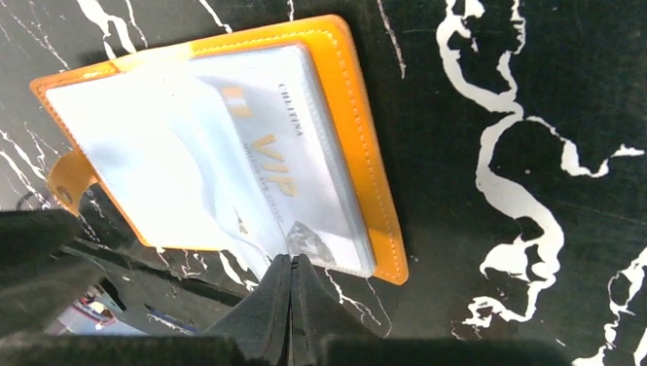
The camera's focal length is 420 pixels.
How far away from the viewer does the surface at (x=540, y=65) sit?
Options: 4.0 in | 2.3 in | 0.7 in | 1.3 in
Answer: 4.0 in
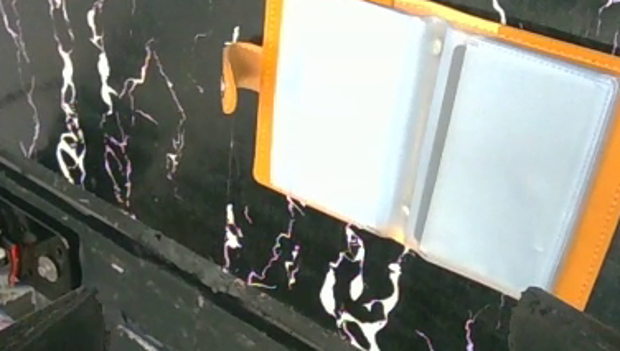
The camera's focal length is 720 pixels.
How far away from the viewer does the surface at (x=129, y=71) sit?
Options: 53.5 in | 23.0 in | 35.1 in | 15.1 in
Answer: 15.1 in
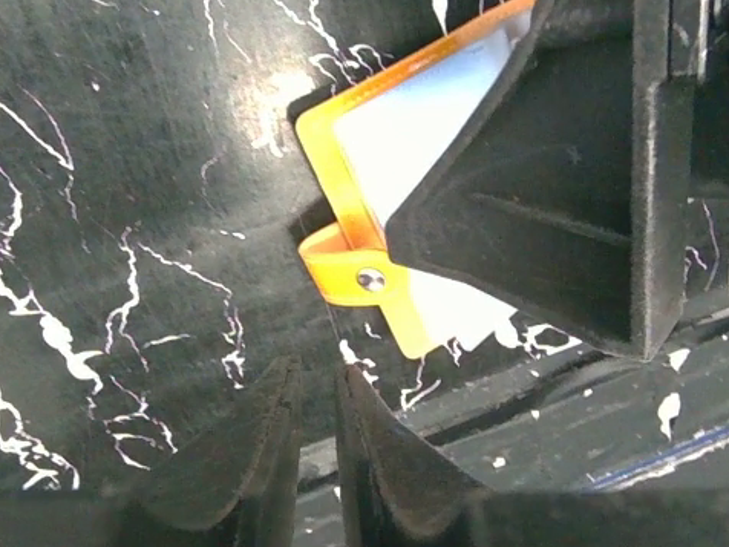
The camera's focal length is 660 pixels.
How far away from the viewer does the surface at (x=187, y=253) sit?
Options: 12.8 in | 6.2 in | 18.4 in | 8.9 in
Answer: 8.9 in
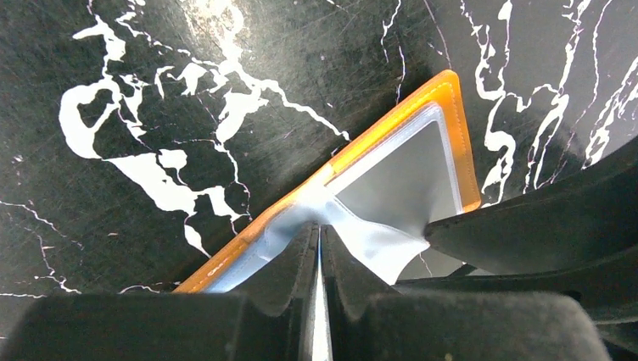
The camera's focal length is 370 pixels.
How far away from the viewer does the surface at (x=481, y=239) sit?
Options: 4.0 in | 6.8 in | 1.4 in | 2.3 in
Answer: 6.8 in
